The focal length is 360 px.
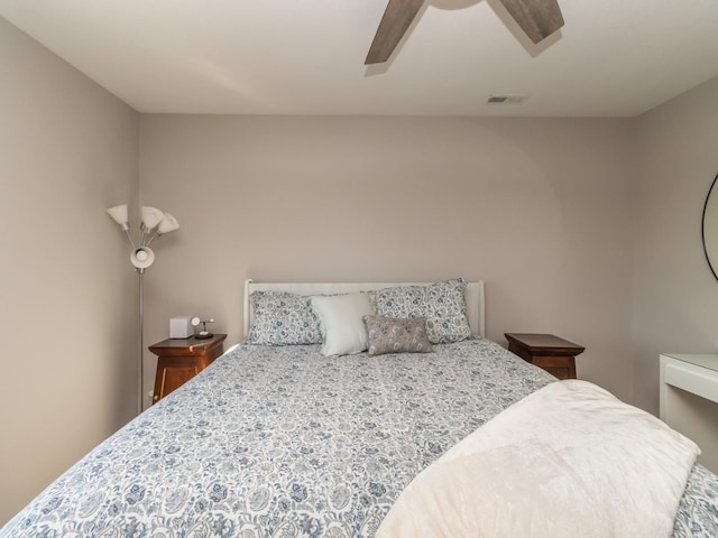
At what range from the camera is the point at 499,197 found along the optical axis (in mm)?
2967

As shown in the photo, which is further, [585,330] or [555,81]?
[585,330]

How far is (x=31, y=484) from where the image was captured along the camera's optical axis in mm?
1863

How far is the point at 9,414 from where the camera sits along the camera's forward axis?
1.76m

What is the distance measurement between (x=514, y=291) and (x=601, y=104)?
1556 millimetres

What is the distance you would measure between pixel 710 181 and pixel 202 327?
12.4ft

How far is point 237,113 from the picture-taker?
290 cm

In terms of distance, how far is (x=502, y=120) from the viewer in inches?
116

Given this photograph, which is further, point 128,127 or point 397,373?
point 128,127

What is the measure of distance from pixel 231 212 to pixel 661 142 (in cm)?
338

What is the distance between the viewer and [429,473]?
0.84 metres

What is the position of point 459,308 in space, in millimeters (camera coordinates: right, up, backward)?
(718, -285, -2562)

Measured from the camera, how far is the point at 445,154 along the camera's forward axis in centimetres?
296

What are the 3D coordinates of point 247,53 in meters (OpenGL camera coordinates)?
(-0.63, 1.22, -2.02)

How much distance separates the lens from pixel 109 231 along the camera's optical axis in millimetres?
2529

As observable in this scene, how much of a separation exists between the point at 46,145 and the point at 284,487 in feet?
7.43

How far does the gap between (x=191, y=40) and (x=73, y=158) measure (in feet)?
3.42

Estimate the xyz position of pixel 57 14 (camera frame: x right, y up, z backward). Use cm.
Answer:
(-144, 122, -171)

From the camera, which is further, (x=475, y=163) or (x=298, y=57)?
(x=475, y=163)

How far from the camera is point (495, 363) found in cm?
200

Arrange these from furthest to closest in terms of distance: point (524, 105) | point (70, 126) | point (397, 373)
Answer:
1. point (524, 105)
2. point (70, 126)
3. point (397, 373)

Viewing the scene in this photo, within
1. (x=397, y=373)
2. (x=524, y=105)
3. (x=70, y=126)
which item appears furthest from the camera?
(x=524, y=105)

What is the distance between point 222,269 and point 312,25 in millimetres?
1895
